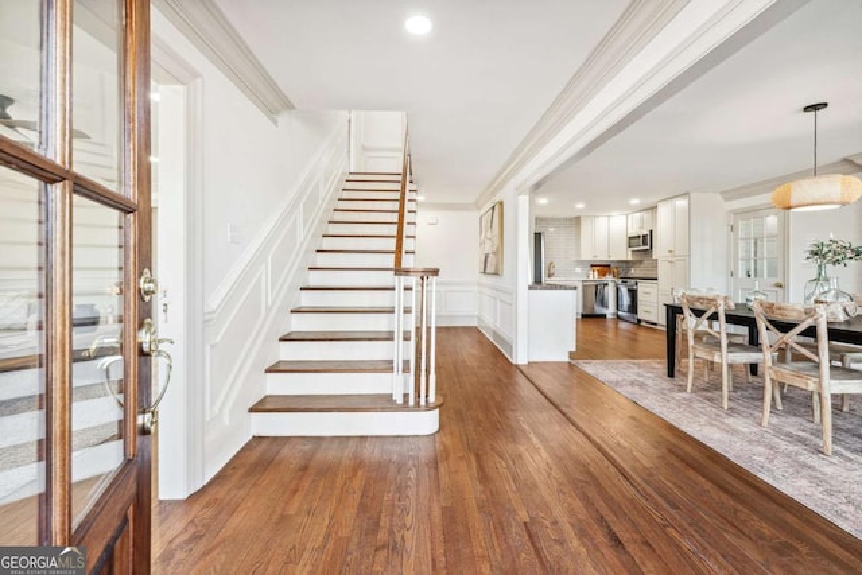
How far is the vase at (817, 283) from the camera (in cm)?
299.0
